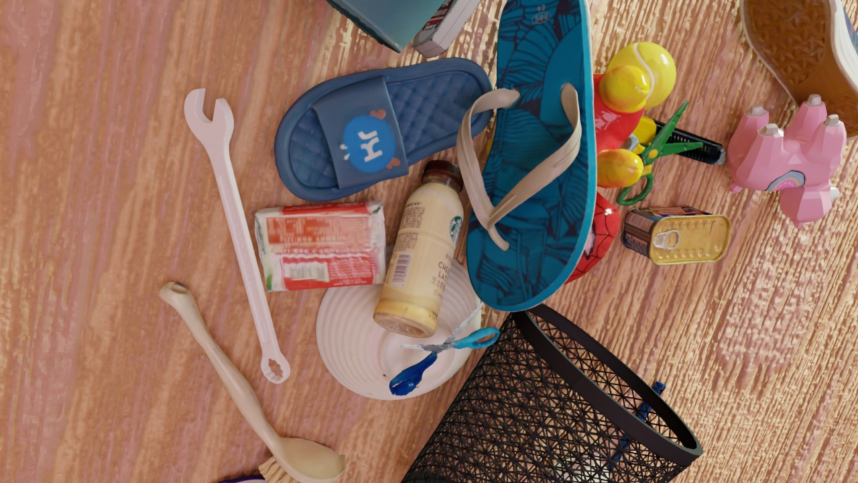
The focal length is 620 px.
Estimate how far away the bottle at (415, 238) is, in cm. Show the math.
Edges: (444, 160), (401, 334)
Actual size across the line of sight ~ 16.4 cm
Size in pixels = sqrt((444 - 401)**2 + (334 - 160)**2) = 179 px
Distance = focal length * actual size / size in pixels = 620 * 16.4 / 179 = 56.8 cm
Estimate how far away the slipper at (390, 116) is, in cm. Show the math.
Edges: (274, 159), (491, 87)
Actual size across the line of sight ~ 20.4 cm
Size in pixels = sqrt((491 - 274)**2 + (159 - 87)**2) = 229 px
Distance = focal length * actual size / size in pixels = 620 * 20.4 / 229 = 55.2 cm
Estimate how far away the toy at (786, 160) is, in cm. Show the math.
Edges: (811, 94), (810, 221)
Actual size across the line of sight ~ 14.1 cm
Size in pixels = sqrt((811 - 810)**2 + (221 - 94)**2) = 127 px
Distance = focal length * actual size / size in pixels = 620 * 14.1 / 127 = 68.8 cm
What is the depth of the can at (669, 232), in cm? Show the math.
Edges: (621, 235), (729, 235)
Actual size across the line of sight ~ 11.9 cm
Size in pixels = 729 - 621 = 108 px
Distance = focal length * actual size / size in pixels = 620 * 11.9 / 108 = 68.3 cm
